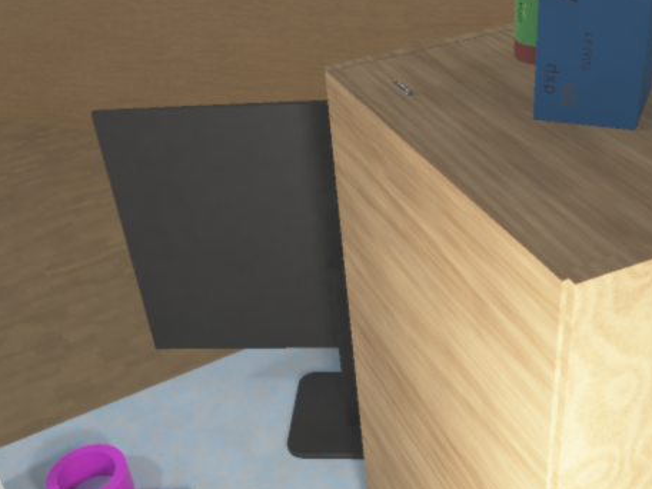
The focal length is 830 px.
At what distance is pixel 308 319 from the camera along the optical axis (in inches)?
43.45

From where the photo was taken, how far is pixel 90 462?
3.715ft

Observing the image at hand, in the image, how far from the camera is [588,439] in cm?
48.3

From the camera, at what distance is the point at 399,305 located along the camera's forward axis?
673 millimetres

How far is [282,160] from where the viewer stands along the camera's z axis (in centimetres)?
97.6

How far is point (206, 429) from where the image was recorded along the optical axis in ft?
3.949

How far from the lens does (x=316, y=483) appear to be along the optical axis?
1.099 m

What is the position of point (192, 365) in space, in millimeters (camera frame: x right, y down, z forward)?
(-435, 394, 2711)

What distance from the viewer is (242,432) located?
119.2 centimetres

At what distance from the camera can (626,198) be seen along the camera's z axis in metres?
0.478
